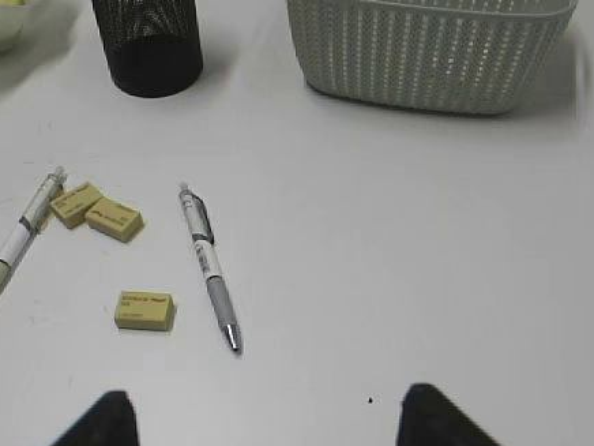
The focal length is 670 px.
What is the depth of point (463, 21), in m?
0.423
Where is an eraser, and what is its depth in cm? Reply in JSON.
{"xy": [142, 310], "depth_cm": 38.2}
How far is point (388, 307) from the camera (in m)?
0.390
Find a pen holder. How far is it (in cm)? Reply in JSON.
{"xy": [151, 41], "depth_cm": 48.1}
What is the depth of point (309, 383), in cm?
36.2
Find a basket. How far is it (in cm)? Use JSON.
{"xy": [442, 55], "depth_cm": 44.7}
